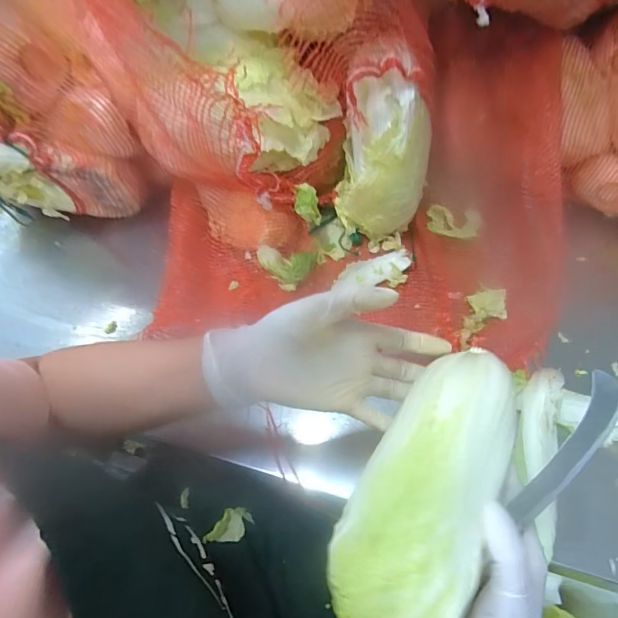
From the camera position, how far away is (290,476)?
15.40 inches

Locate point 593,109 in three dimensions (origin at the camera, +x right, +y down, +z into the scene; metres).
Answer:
(0.376, -0.258, 0.516)

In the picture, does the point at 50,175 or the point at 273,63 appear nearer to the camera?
the point at 273,63

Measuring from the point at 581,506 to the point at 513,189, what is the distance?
15.87 inches

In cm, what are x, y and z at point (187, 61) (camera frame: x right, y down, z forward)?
(-10.7, -22.2, 41.4)

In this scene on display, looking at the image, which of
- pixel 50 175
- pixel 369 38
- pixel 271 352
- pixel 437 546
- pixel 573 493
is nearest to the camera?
pixel 437 546

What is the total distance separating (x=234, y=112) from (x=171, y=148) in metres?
0.098

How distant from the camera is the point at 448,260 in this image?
0.517 metres

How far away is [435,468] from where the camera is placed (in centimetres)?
22.1

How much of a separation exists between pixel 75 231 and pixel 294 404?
0.544 meters

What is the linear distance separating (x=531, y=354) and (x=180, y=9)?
0.561 metres

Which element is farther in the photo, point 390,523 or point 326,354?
point 326,354

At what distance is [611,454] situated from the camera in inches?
13.36

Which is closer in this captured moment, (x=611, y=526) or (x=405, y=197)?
(x=611, y=526)

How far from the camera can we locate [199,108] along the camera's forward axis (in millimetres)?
431

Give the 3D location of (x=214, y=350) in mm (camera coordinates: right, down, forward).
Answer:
(-66, 33, 294)

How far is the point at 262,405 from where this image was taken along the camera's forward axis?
432 mm

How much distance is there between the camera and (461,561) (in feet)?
0.610

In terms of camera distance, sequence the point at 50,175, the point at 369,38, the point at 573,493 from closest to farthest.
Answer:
the point at 573,493
the point at 369,38
the point at 50,175

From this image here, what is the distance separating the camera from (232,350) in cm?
29.0

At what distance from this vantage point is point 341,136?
0.560 metres

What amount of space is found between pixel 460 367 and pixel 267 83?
0.427 metres

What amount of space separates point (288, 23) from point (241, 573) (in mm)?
575
